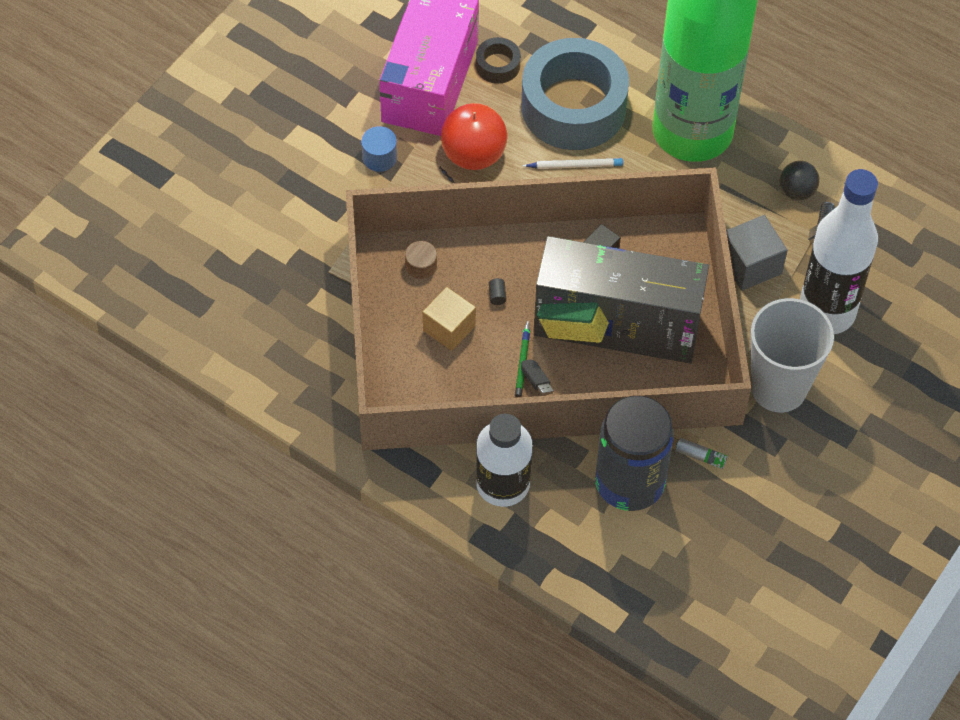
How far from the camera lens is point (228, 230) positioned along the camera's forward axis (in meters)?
2.388

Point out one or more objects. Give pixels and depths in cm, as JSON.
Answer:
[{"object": "plug", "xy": [536, 377], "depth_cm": 227.0}]

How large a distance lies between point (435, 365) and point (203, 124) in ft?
1.288

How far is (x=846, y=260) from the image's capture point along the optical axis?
221.1cm

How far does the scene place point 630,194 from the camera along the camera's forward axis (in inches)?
92.88

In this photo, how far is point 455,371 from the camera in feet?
7.547

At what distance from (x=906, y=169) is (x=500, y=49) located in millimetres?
1043

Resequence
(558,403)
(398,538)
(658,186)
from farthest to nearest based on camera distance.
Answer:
1. (398,538)
2. (658,186)
3. (558,403)

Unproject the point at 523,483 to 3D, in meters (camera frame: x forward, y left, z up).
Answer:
(2.205, -0.042, -0.119)

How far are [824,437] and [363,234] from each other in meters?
0.521

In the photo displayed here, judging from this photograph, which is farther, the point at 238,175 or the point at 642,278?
the point at 238,175

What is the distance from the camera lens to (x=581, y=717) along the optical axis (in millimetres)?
2918

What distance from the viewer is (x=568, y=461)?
225.6 centimetres

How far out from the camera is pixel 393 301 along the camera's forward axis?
7.681 feet

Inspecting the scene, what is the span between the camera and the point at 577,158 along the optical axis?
7.992 feet

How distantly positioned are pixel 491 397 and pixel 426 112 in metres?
0.335

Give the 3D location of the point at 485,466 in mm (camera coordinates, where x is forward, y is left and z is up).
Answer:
(2173, -5, -101)

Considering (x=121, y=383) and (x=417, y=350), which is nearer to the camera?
(x=417, y=350)
